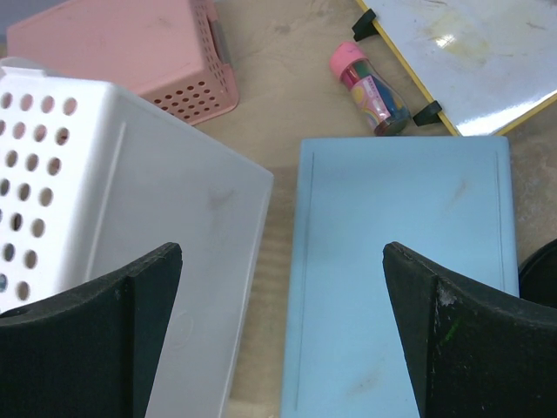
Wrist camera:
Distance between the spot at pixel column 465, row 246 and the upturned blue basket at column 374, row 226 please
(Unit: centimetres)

7.6 centimetres.

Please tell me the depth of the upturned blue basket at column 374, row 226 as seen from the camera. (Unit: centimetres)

30.8 centimetres.

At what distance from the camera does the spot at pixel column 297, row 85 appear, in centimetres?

45.3 centimetres.

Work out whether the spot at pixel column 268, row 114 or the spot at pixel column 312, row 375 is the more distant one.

The spot at pixel column 268, row 114.

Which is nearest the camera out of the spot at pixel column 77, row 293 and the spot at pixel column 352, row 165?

The spot at pixel column 77, row 293.

